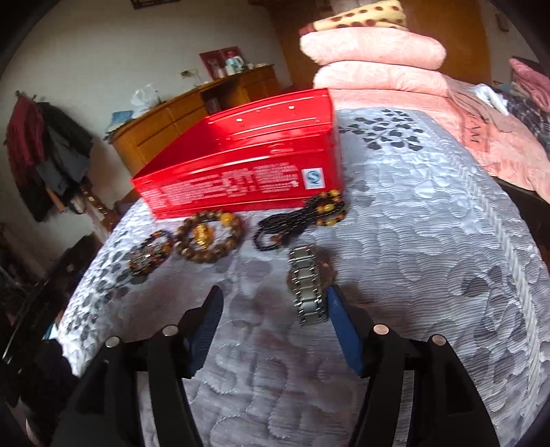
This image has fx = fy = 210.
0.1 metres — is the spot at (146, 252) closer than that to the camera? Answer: no
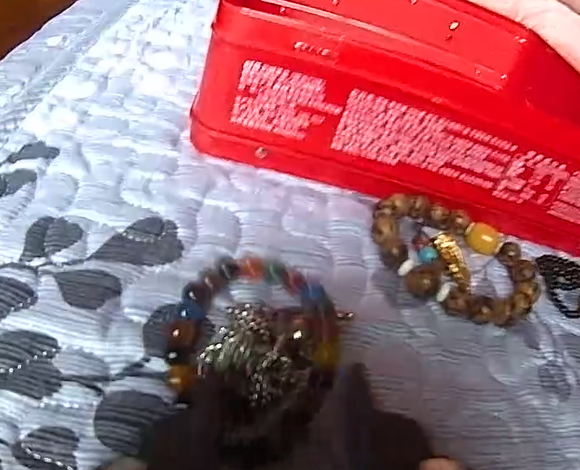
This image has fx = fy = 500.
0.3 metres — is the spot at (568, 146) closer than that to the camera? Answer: yes
